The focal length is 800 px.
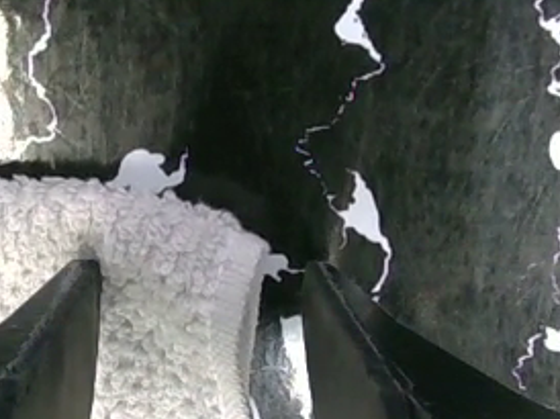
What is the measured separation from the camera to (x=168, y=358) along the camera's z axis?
15.0 cm

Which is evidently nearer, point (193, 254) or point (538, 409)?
point (538, 409)

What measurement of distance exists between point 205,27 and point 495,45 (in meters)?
0.050

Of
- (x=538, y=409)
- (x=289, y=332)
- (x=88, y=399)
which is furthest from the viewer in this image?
(x=289, y=332)

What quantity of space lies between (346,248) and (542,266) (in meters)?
0.036

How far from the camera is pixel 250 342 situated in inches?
5.92

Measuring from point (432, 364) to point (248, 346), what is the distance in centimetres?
5.9

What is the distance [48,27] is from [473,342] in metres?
0.099

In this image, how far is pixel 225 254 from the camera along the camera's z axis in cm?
14.5

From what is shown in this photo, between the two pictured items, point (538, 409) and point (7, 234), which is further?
point (7, 234)

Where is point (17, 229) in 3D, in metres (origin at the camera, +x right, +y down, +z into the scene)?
(-0.049, 0.004, 0.145)

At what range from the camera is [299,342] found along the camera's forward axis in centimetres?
15.9

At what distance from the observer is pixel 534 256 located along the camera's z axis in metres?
0.153

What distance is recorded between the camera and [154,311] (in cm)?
14.7

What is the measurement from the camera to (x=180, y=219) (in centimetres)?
14.5

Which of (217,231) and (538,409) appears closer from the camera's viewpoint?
(538,409)

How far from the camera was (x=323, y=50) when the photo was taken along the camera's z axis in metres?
0.141

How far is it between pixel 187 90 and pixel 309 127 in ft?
0.076

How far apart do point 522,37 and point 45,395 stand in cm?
9.7

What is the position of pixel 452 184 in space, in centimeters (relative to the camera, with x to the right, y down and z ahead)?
(3.1, -0.5, 14.8)

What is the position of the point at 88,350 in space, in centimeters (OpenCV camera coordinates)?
(-3.2, 2.4, 13.2)

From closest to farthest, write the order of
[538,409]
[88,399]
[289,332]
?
[538,409] → [88,399] → [289,332]

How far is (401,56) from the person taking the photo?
141mm
